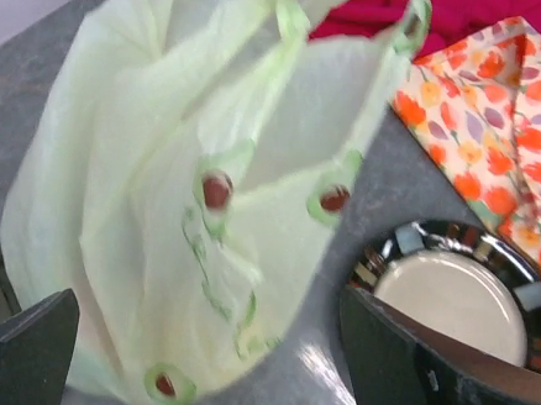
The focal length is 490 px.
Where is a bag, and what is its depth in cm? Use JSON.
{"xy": [179, 192], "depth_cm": 30.4}
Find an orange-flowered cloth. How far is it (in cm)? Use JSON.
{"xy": [504, 111], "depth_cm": 57.5}
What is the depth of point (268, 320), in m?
0.404
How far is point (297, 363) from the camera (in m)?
0.475
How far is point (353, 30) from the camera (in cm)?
59.1
